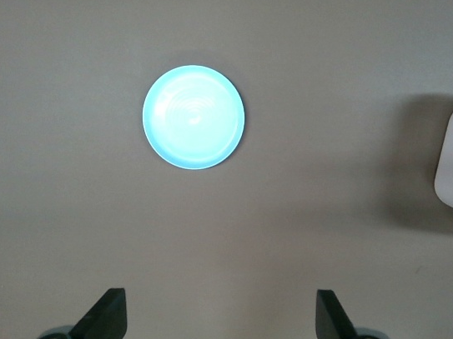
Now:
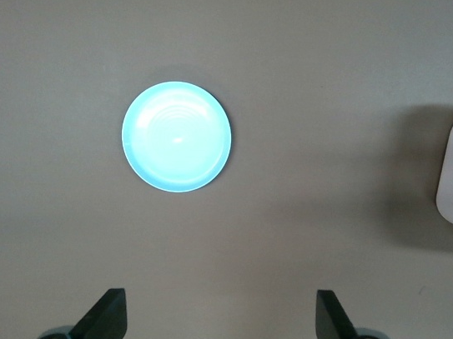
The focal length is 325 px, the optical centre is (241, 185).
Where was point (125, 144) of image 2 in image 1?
[145, 123]
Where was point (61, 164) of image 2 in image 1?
[84, 141]
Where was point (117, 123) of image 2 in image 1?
[138, 104]
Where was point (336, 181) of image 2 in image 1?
[341, 163]
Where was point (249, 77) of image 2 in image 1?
[262, 63]
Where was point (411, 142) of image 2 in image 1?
[412, 128]
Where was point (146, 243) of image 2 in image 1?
[161, 218]
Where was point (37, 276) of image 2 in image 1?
[58, 247]
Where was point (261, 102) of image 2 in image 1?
[273, 87]
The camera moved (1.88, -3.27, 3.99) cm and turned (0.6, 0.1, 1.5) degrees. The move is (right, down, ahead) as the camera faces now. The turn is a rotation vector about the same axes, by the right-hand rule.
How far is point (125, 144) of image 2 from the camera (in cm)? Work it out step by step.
In image 1: (145, 123)
Lens distortion: small
Corrected for the turn = (145, 123) rotated by (-0.6, -0.1, -1.5) degrees = (143, 129)
Shift in x = 143 - 125 = 18 px
Pixels from centre = 143 - 241 = -98 px
Depth = (focal length * move right - pixels from centre * move ahead) / shift = (325 * 1.88 - (-98) * 3.99) / 18 = (611 - (-391.02)) / 18 = 1002.02 / 18 = 55.7 cm
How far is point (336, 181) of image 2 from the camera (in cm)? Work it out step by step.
In image 1: (341, 163)
Lens distortion: small
Corrected for the turn = (341, 163) rotated by (-0.6, -0.1, -1.5) degrees = (340, 164)
Shift in y = 164 - 181 = -17 px
Pixels from centre = 164 - 185 = -21 px
Depth = (focal length * move down - pixels from centre * move ahead) / shift = (325 * (-3.27) - (-21) * 3.99) / (-17) = (-1062.75 - (-83.79)) / (-17) = -978.96 / (-17) = 57.6 cm
